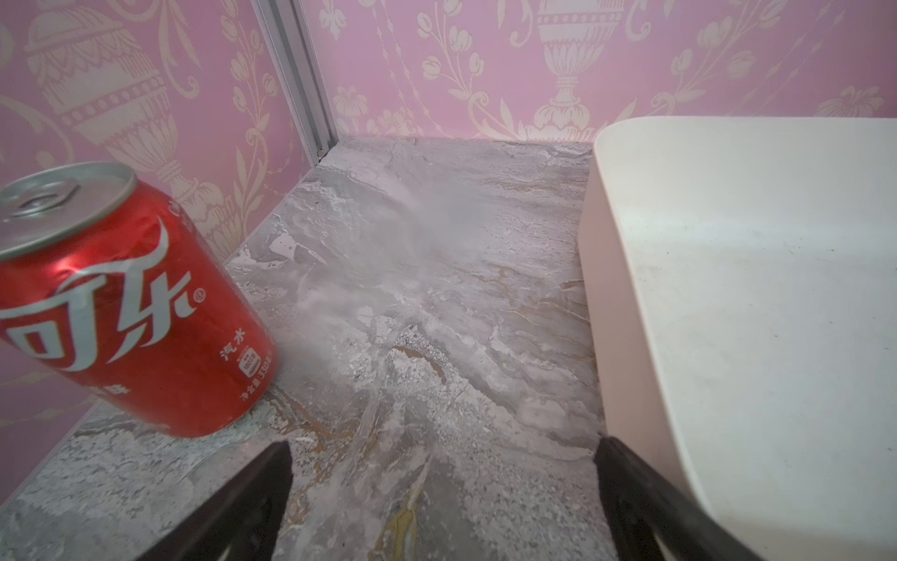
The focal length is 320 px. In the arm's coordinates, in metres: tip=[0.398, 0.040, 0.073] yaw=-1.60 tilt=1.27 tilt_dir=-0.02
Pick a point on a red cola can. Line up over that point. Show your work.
Red cola can: pixel (123, 305)
Going straight down, the gripper lands at: (450, 507)
Error right in the image: about -0.107 m
Error up in the image: about 0.036 m
Image right, in the arm's axes = (cos(yaw), sin(yaw)) = (cos(-1.60), sin(-1.60)) = (-0.029, -1.000)
Image up, in the arm's axes = (-sin(yaw), cos(yaw)) = (1.000, -0.029)
Move = error right * image right + error up * image up = -0.107 * (-0.029, -1.000) + 0.036 * (1.000, -0.029) = (0.039, 0.106) m
Goal = tip + move = (0.398, 0.040) + (0.039, 0.106) = (0.437, 0.146) m
Length of the move = sqrt(0.039^2 + 0.106^2) = 0.113 m
Lined up before the move (within 0.02 m)? 0.113 >= 0.02, so no
